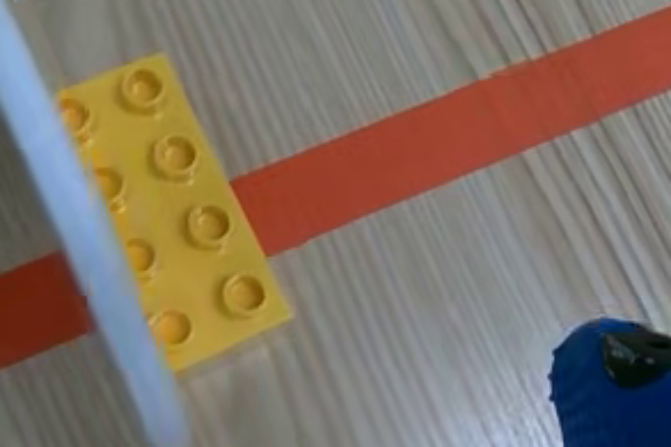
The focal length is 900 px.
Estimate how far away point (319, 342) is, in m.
0.205
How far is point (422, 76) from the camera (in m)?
0.217
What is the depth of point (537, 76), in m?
0.220
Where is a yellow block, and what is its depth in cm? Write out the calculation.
Pixel: (211, 296)
Edges: (103, 73), (233, 346)
Span in the image = √((233 − 103)² + (346 − 73)²) = 302 px
Physical span ≈ 6.4 cm
Depth = focal length × physical span / span in the image = 900 × 6.4 / 302 = 19.1 cm
